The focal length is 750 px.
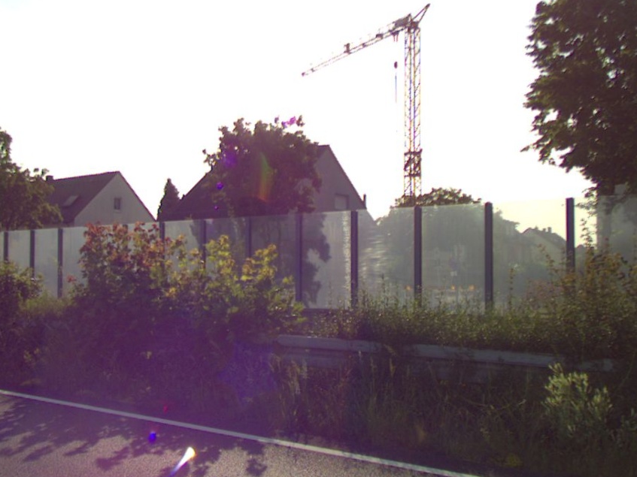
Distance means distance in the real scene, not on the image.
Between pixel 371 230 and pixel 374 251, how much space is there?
1971mm

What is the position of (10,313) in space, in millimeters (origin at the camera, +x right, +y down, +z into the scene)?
(-4548, 1081, 10505)

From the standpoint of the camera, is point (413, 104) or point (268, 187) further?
point (413, 104)

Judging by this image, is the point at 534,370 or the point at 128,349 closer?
the point at 534,370

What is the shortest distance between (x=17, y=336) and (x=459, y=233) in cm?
6987

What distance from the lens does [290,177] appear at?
2785 centimetres

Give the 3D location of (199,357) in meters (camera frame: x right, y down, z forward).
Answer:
(-1.34, 1.30, 8.32)

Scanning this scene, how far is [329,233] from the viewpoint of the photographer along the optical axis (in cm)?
5766

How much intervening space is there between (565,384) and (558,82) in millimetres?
14799

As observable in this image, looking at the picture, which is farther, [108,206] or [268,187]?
[108,206]

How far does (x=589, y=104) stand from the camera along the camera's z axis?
65.4ft

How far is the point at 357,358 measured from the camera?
7416 millimetres

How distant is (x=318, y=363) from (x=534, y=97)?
1496 centimetres

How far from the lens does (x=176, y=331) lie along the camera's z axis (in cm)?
860

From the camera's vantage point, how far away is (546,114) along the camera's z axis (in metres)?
22.3

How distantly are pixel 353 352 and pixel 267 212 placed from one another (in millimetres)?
20401

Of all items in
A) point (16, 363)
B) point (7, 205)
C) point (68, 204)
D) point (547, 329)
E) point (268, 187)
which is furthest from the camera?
point (68, 204)

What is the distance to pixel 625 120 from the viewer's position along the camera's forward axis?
20728mm

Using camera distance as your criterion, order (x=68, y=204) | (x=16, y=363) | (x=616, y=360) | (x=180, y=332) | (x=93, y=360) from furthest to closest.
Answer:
(x=68, y=204)
(x=16, y=363)
(x=93, y=360)
(x=180, y=332)
(x=616, y=360)

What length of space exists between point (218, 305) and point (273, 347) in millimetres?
738

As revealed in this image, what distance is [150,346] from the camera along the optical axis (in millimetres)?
8959

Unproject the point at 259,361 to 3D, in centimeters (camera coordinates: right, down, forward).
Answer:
(-66, 130, 813)

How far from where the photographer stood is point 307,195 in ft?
97.9
